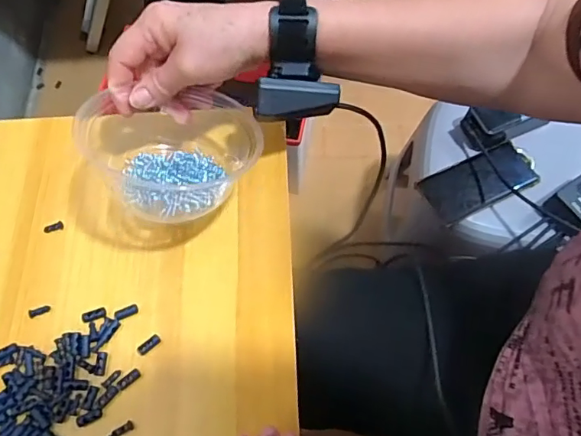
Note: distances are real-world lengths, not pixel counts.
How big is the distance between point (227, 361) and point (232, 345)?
13mm

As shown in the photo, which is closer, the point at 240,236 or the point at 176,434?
the point at 176,434

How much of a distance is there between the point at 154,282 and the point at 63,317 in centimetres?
7.9

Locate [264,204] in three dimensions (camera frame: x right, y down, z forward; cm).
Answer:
(-2.4, -1.2, 44.1)

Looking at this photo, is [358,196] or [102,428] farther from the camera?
[358,196]

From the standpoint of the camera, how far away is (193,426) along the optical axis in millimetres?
369

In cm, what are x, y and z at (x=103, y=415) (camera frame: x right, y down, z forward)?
(-14.4, 15.3, 37.0)

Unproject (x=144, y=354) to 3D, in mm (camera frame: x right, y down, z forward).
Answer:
(-118, 110, 388)

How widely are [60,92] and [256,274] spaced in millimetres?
910

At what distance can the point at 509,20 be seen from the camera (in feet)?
1.140

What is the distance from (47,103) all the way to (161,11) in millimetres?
887

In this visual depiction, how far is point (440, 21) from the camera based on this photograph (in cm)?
36.0

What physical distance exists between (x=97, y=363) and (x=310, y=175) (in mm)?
669

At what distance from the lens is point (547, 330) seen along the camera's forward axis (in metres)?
0.333

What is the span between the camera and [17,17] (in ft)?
3.906

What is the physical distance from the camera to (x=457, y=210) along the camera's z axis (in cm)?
65.5

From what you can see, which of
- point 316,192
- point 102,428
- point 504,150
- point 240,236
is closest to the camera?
point 102,428

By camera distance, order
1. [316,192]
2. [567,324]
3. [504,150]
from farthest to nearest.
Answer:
[316,192]
[504,150]
[567,324]

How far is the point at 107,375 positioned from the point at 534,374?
0.329m

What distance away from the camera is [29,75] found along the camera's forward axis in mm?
1082

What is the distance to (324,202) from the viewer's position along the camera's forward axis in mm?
982

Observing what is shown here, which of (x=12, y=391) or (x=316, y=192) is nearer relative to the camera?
(x=12, y=391)

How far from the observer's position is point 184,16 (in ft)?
1.188
